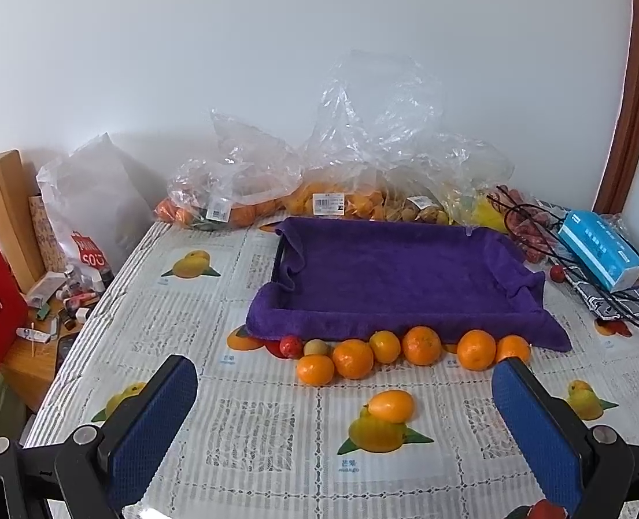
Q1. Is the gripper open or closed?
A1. The gripper is open, with its two jaws spread wide apart.

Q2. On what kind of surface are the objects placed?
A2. A surface covered with a fruit-patterned cloth

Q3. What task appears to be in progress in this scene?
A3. Sorting or arranging fruit

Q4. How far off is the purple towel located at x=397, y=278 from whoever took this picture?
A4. 18.6 in

